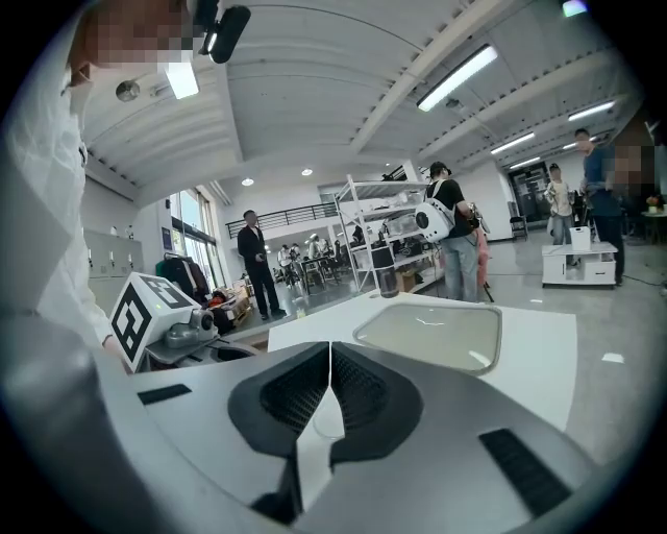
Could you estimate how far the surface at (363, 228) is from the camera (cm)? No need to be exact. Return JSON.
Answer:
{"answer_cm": 207}
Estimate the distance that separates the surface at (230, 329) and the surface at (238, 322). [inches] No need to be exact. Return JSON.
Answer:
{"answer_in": 9}
